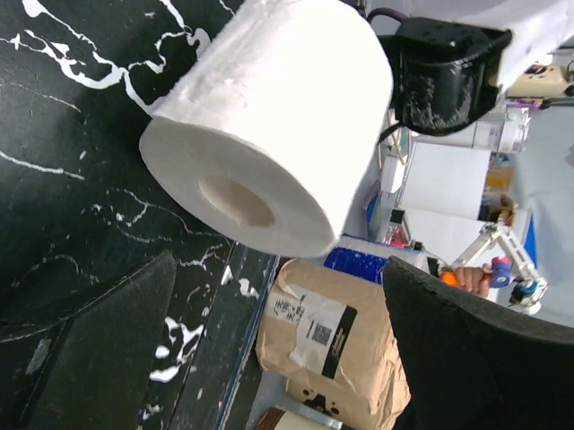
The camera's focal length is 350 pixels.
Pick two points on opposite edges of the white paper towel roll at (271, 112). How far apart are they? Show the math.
Actual size ≈ 9.6 cm
Opposite edges: (189, 72), (369, 161)
Apparent size = √((369 − 189)² + (161 − 72)²) = 201 px
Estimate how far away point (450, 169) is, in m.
1.896
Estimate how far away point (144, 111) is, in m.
0.179
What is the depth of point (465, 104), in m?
0.280
